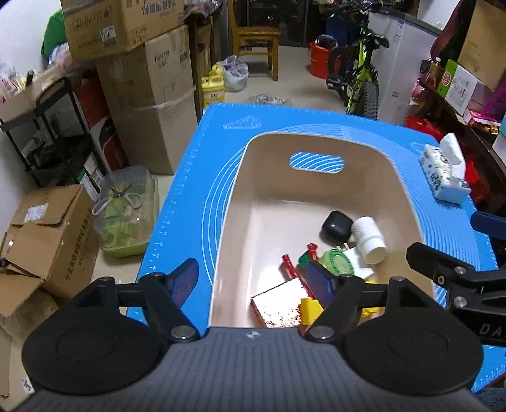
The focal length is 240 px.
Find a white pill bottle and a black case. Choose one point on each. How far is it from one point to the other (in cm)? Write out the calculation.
White pill bottle: pixel (368, 234), depth ≈ 28.1 cm
Black case: pixel (336, 223), depth ≈ 32.8 cm
Gap in the image plane ≈ 3.2 cm
Depth gap = 32.8 - 28.1 = 4.7 cm
Total distance = sqrt(gap in the image plane^2 + depth gap^2) = sqrt(3.2^2 + 4.7^2) = 5.7 cm
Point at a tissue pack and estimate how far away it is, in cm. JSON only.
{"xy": [442, 174], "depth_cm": 37.6}
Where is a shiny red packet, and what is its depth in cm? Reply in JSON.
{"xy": [278, 305], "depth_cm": 24.1}
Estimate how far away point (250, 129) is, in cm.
51.8
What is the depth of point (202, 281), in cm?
29.7
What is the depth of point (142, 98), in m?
0.76
